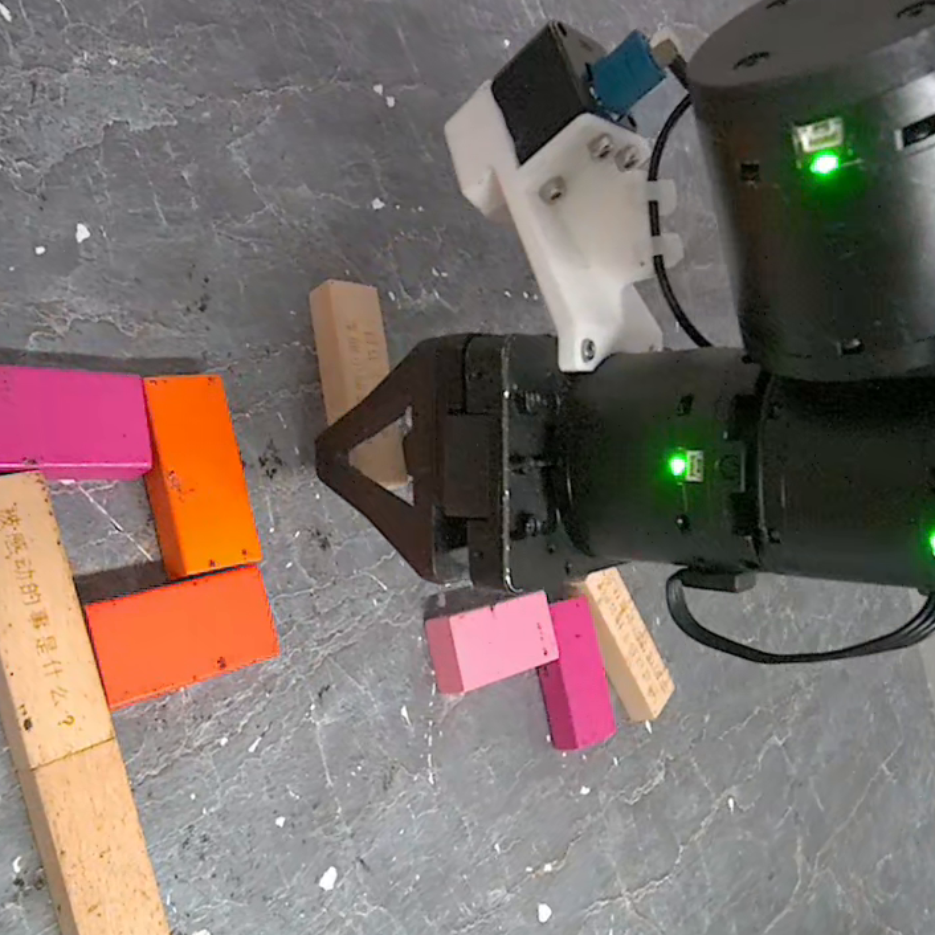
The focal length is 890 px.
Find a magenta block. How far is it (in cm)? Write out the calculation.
Position in the image: (5, 417)
Edges: (37, 367), (37, 470)
Span in the image = 470 − 367 = 103 px
Physical span ≈ 2.8 cm
Depth = focal length × physical span ÷ span in the image = 890 × 2.8 ÷ 103 = 24.2 cm
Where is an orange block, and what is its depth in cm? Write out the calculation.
Position in the image: (182, 632)
Edges: (97, 657), (271, 611)
Span in the image = √((271 − 97)² + (657 − 611)²) = 180 px
Physical span ≈ 5.7 cm
Depth = focal length × physical span ÷ span in the image = 890 × 5.7 ÷ 180 = 28.2 cm
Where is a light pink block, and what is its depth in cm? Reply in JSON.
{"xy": [492, 644], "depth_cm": 35.7}
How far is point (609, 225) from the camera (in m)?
0.258
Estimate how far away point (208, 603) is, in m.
0.278
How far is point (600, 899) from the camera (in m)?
0.396
